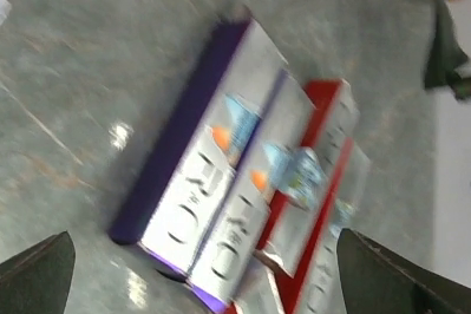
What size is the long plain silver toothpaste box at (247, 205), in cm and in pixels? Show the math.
True span ≈ 19.0 cm
Edges: (204, 301), (300, 88)
Apparent span = √((300 − 204)² + (301 − 88)²) = 234 px
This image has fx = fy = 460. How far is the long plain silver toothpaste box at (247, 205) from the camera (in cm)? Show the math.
Distance = focal length × true span ÷ apparent span = 460 × 19.0 ÷ 234 = 37.4 cm
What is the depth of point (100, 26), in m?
0.297
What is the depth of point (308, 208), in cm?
41.2
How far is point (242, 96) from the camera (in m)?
0.339
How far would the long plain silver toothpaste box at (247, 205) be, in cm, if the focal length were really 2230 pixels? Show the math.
Distance = focal length × true span ÷ apparent span = 2230 × 19.0 ÷ 234 = 181.1 cm
